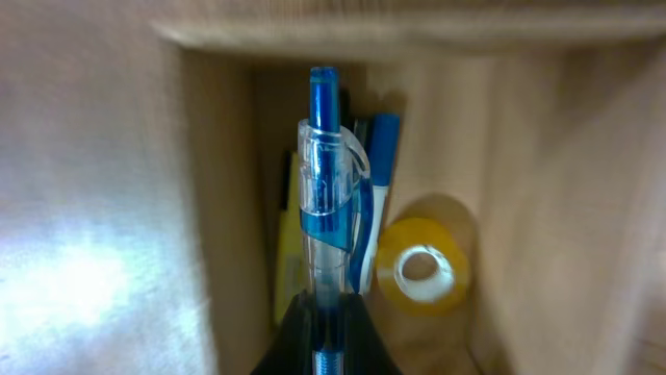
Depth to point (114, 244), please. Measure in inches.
~8.0 inches

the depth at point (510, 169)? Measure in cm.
~18.7 centimeters

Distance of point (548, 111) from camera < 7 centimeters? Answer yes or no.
no

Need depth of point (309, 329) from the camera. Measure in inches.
~3.2 inches

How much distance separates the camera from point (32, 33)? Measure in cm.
~16.9 centimeters

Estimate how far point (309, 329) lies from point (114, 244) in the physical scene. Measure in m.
~0.174 meters

